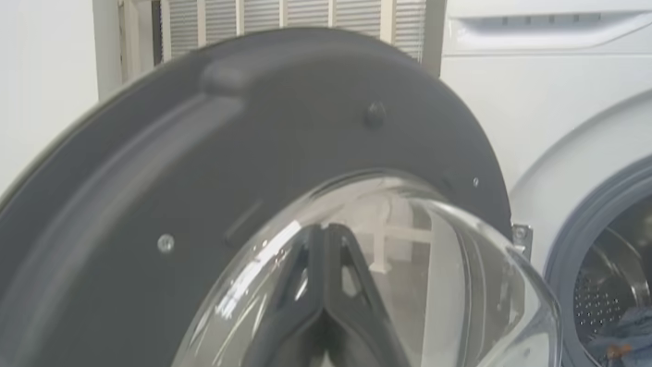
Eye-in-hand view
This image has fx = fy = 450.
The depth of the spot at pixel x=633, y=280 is 73.1 centimetres.
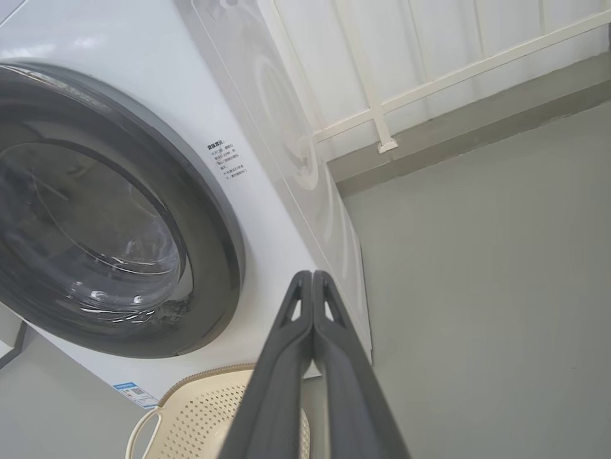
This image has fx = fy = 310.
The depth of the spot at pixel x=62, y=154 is 39.0 centimetres.
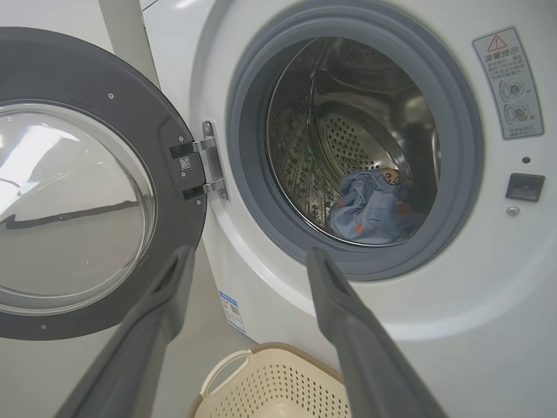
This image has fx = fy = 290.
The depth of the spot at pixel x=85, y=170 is 36.8 centimetres.
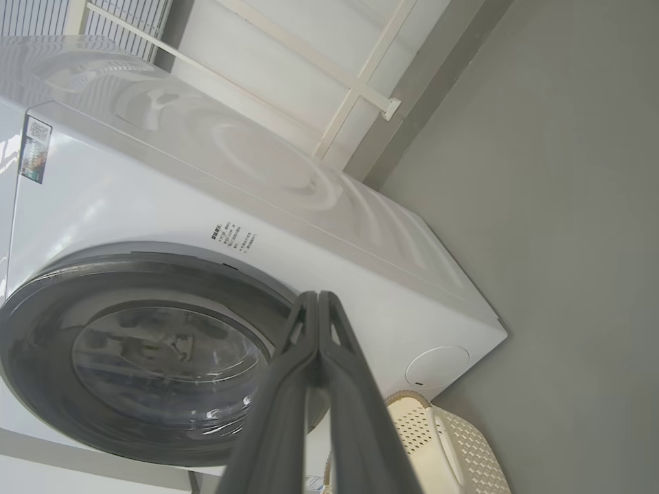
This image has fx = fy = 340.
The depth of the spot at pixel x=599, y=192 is 54.6 centimetres.
